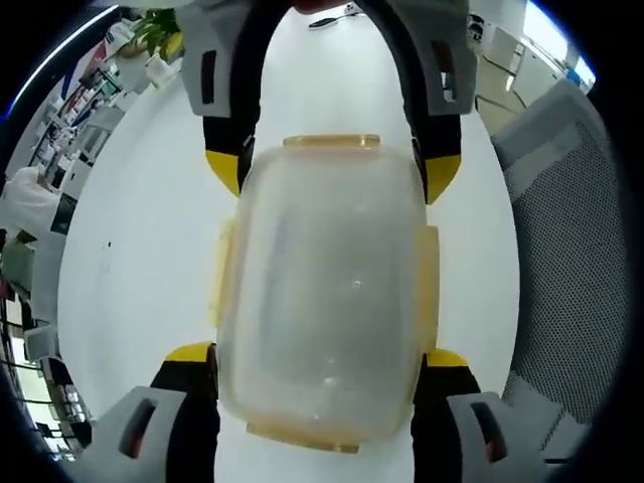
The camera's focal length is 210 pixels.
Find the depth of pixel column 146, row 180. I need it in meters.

0.267 meters from the camera.

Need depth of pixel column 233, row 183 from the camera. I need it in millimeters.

116 millimeters, roughly.

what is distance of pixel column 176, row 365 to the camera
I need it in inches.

About 2.6 inches.

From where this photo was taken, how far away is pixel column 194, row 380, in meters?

It's about 0.061 meters away.

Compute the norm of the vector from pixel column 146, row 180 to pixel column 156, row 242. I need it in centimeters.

About 14.8 centimeters.

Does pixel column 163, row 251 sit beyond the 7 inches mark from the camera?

Yes

